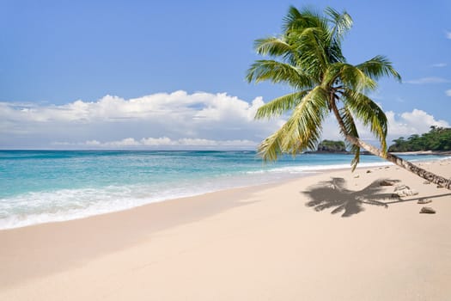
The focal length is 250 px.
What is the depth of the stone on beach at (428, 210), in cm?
597.7
